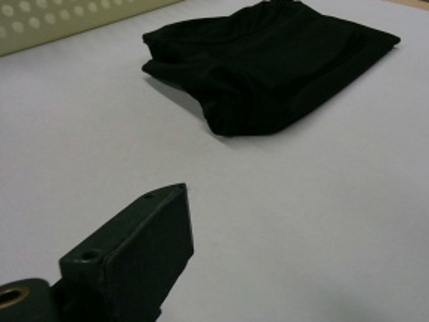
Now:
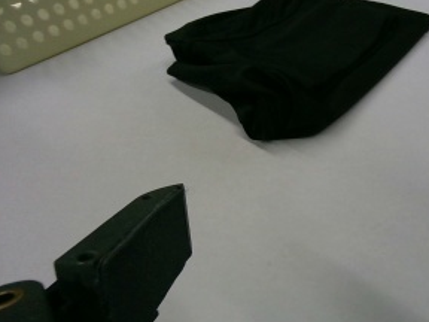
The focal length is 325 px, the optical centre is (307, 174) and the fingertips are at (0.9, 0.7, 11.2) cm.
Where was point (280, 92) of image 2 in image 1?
[243, 91]
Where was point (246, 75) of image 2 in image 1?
[213, 74]
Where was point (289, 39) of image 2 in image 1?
[262, 47]
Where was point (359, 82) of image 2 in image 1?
[322, 89]
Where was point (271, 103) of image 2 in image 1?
[234, 100]
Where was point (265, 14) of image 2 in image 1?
[242, 23]
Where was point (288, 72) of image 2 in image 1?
[252, 73]
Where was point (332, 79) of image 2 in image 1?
[296, 84]
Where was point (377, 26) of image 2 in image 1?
[343, 41]
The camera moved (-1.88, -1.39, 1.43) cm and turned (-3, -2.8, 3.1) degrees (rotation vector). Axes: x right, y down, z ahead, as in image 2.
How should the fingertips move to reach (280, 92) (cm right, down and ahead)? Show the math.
Same point in image 1: (243, 91)
Lens distortion: small
Corrected for the turn = (243, 91) rotated by (3, 2.8, -3.1) degrees = (254, 77)
Parallax in x = 254 - 280 = -26 px
Pixels from centre = 254 - 307 = -53 px
Depth = (focal length * move right - pixels from centre * move ahead) / parallax = (325 * (-1.88) - (-53) * 1.43) / (-26) = (-611 - (-75.79)) / (-26) = -535.21 / (-26) = 20.6 cm
Right of the camera = (x - centre x) * depth / focal length = (280 - 307) * 20.6 / 325 = -1.7 cm
Down from the camera = (y - centre y) * depth / focal length = (92 - 174) * 20.6 / 325 = -5.2 cm
Offset = (right, down, depth) - fingertips = (-1.7, -5.2, 20.6) - (0.9, 0.7, 11.2) = (-2.6, -5.9, 9.4) cm
Between the fingers? no
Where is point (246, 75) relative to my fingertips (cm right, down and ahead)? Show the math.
Same point in image 1: (213, 74)
Lens distortion: small
Corrected for the turn = (213, 74) rotated by (3, 2.8, -3.1) degrees = (223, 61)
Parallax in x = 223 - 246 = -23 px
Pixels from centre = 223 - 307 = -84 px
Depth = (focal length * move right - pixels from centre * move ahead) / parallax = (325 * (-1.88) - (-84) * 1.43) / (-23) = (-611 - (-120.12)) / (-23) = -490.88 / (-23) = 21.3 cm
Right of the camera = (x - centre x) * depth / focal length = (246 - 307) * 21.3 / 325 = -4.0 cm
Down from the camera = (y - centre y) * depth / focal length = (75 - 174) * 21.3 / 325 = -6.5 cm
Offset = (right, down, depth) - fingertips = (-4.0, -6.5, 21.3) - (0.9, 0.7, 11.2) = (-4.9, -7.2, 10.1) cm
Between the fingers? no
